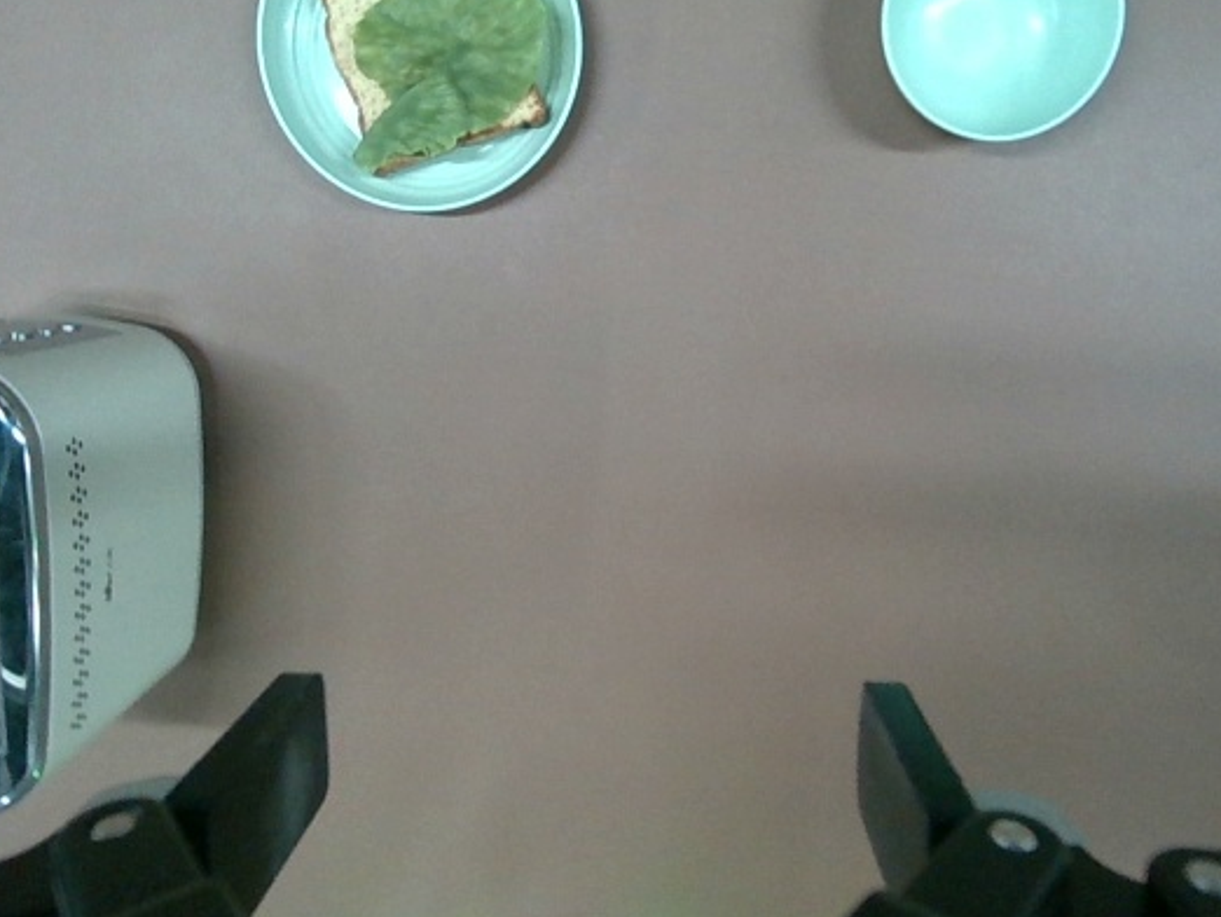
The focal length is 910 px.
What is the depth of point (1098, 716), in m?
0.63
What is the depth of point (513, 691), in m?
0.65
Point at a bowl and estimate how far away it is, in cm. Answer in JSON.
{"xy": [1004, 3], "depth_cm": 54.7}
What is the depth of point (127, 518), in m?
0.52
